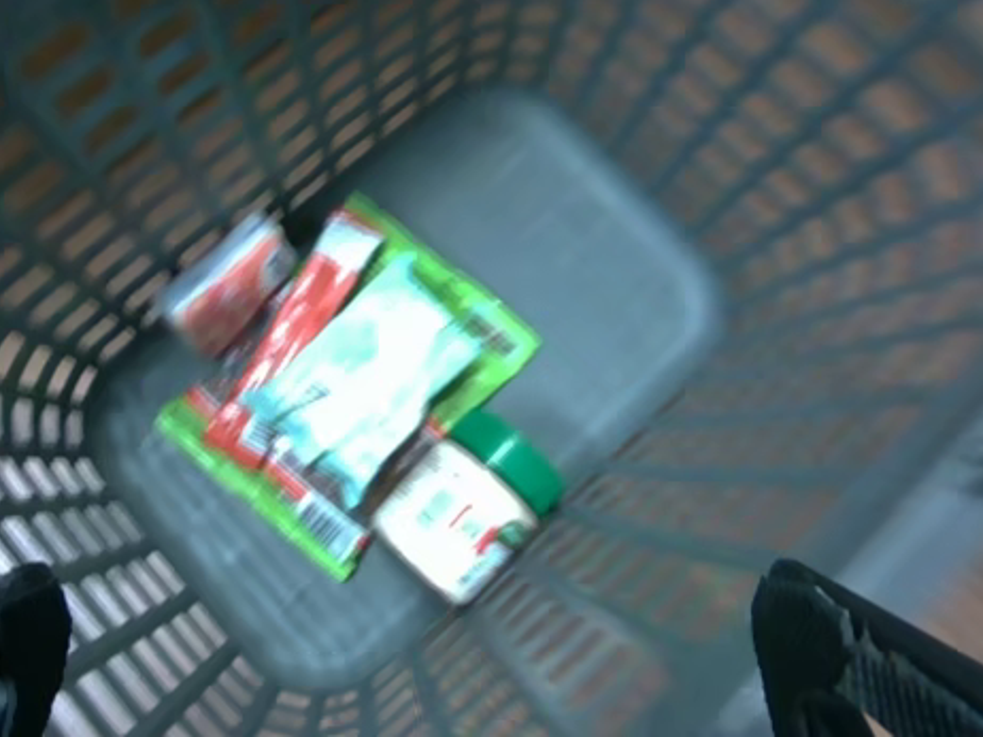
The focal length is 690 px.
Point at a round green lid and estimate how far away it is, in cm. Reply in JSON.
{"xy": [490, 439], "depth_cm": 34.7}
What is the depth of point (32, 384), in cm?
34.5
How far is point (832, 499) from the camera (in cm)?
19.8
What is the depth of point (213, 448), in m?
0.38
